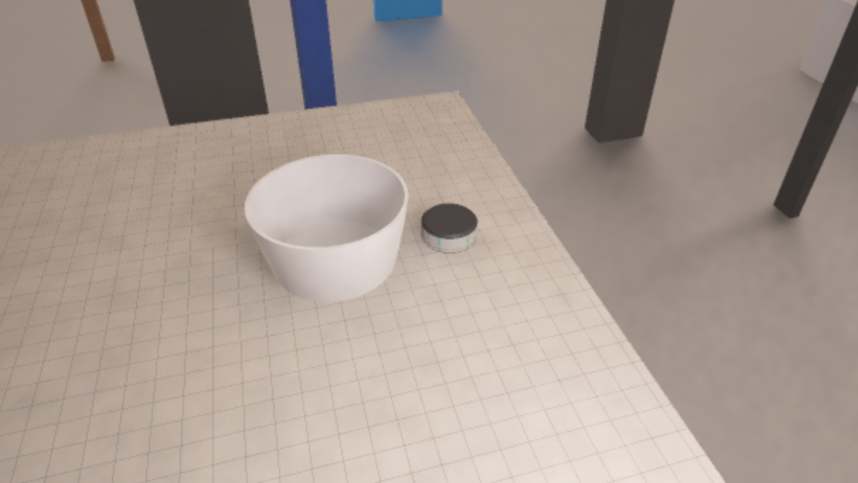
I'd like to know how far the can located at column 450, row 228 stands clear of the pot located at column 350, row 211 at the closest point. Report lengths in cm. 3.6
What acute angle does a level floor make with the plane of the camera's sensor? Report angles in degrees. 50
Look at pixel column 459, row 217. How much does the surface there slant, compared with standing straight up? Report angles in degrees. 90
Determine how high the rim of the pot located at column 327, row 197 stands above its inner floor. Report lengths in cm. 10.7
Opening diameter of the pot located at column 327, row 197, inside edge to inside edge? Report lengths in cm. 20.9
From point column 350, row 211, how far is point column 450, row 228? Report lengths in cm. 16.7
